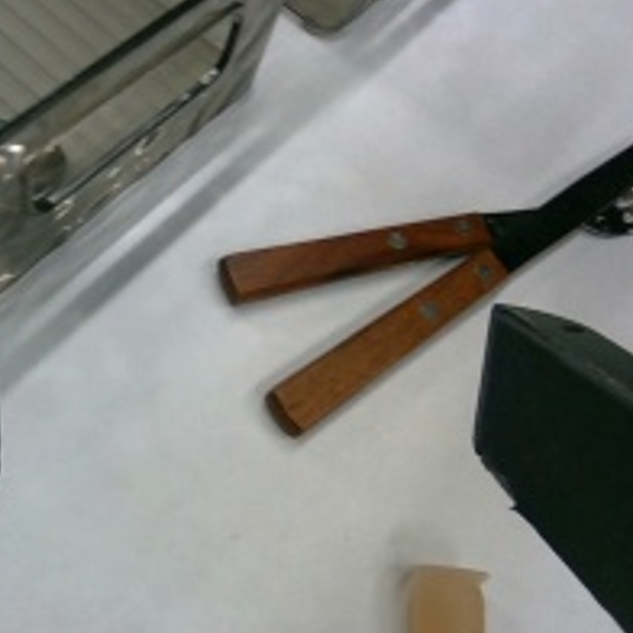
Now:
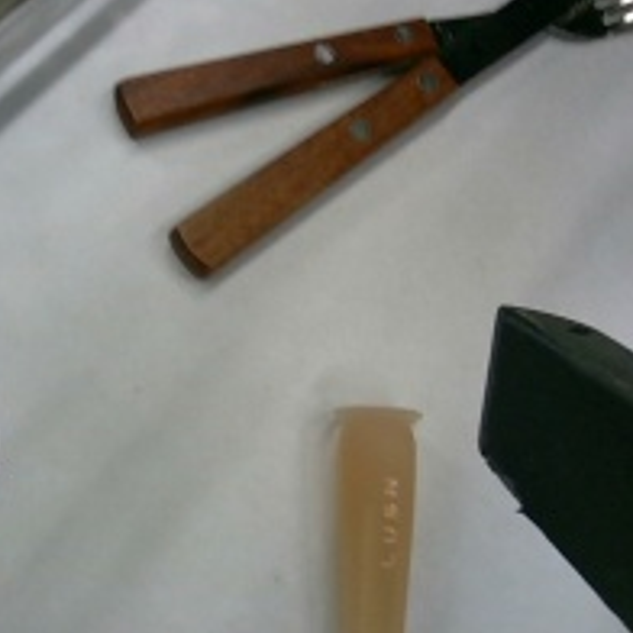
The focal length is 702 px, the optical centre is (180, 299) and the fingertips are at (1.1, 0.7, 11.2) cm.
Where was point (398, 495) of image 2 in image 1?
out of view
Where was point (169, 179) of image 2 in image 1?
[264, 343]
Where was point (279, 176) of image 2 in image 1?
[361, 348]
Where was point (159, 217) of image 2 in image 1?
[255, 378]
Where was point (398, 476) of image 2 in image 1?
[471, 632]
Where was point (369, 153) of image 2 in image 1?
[435, 330]
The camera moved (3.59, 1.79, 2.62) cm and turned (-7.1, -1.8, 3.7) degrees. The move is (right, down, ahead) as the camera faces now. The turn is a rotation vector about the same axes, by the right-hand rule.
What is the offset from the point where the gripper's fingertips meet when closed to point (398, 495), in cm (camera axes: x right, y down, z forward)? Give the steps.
In image 1: out of view, so can't triangulate
Estimated depth ≈ 15.9 cm
Right of the camera = (x - centre x) * depth / focal length = (398 - 180) * 15.9 / 702 = 4.9 cm
Down from the camera = (y - centre y) * depth / focal length = (495 - 299) * 15.9 / 702 = 4.4 cm
From the fingertips = (right, down, depth) - fingertips = (4.9, 4.4, 15.9) - (1.1, 0.7, 11.2) = (3.8, 3.7, 4.7) cm
Between the fingers? no
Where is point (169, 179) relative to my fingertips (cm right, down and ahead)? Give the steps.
In image 1: (264, 343)
Lens distortion: small
Corrected for the turn = (264, 343) rotated by (7.1, 1.8, -3.7) degrees = (286, 250)
Parallax in x = 286 - 169 = 117 px
Pixels from centre = 286 - 180 = 106 px
Depth = (focal length * move right - pixels from centre * move ahead) / parallax = (702 * 3.59 - 106 * 2.62) / 117 = (2520.18 - 277.72) / 117 = 2242.46 / 117 = 19.2 cm
Right of the camera = (x - centre x) * depth / focal length = (169 - 180) * 19.2 / 702 = -0.3 cm
Down from the camera = (y - centre y) * depth / focal length = (179 - 299) * 19.2 / 702 = -3.3 cm
From the fingertips = (right, down, depth) - fingertips = (-0.3, -3.3, 19.2) - (1.1, 0.7, 11.2) = (-1.4, -4.0, 8.0) cm
Between the fingers? no
